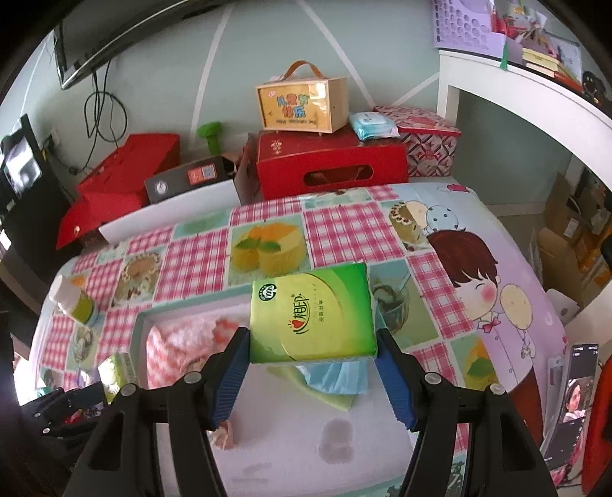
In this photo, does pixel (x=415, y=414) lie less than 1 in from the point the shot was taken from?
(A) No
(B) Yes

(A) No

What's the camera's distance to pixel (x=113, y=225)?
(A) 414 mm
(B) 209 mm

(A) 414 mm

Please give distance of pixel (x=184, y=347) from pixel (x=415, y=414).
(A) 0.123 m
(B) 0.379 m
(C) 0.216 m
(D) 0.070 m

(C) 0.216 m

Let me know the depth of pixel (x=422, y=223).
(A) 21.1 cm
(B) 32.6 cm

(B) 32.6 cm

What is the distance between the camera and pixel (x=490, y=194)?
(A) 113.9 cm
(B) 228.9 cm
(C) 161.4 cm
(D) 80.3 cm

(D) 80.3 cm

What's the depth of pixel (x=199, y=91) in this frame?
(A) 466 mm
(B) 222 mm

(A) 466 mm

